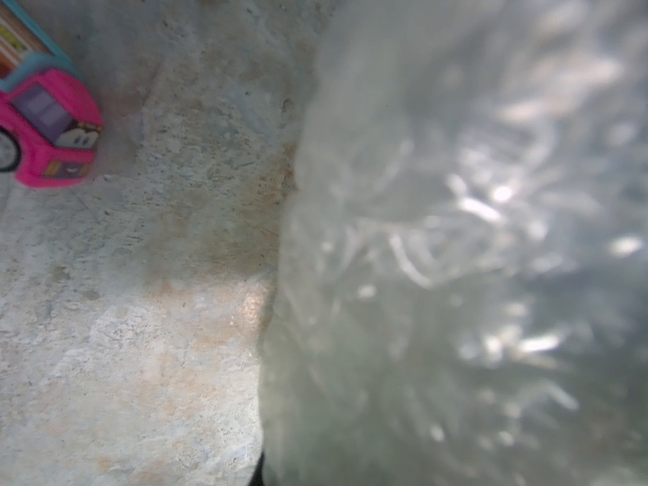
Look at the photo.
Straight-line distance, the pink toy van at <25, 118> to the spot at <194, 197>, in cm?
5.1
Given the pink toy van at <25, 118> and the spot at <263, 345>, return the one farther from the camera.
spot at <263, 345>
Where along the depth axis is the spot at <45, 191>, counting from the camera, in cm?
9.7
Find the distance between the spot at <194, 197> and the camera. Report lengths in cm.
11.2
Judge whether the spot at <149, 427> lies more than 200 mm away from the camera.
No.
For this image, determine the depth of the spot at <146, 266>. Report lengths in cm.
11.4
